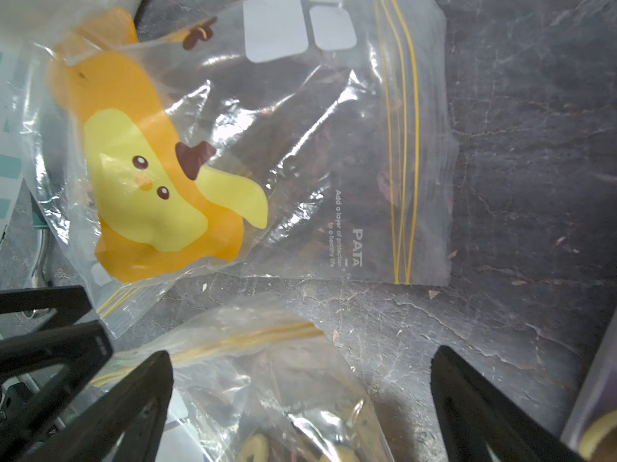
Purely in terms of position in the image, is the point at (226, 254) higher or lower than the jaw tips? higher
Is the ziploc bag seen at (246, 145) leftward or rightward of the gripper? left
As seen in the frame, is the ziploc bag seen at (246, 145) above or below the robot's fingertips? above
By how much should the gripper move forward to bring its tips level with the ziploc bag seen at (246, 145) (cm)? 7.9 cm
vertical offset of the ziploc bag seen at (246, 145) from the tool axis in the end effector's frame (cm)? up 6.1 cm
